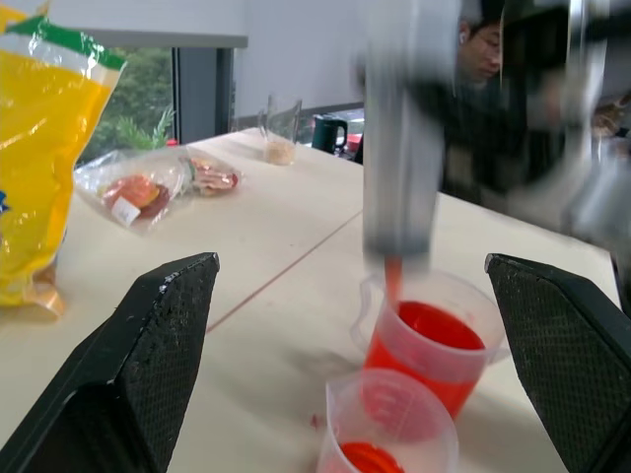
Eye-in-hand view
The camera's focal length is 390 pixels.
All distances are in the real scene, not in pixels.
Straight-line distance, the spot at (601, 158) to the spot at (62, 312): 43.1 centimetres.
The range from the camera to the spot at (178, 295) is 7.7 centimetres.
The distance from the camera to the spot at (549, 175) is 21.8 centimetres.
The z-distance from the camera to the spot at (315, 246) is 51.9 centimetres.
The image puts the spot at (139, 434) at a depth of 6.1 centimetres.
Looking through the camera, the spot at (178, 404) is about 7.5 centimetres away.
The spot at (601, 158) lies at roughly 22.5 centimetres from the camera.
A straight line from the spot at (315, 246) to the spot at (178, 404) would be 44.5 centimetres long.
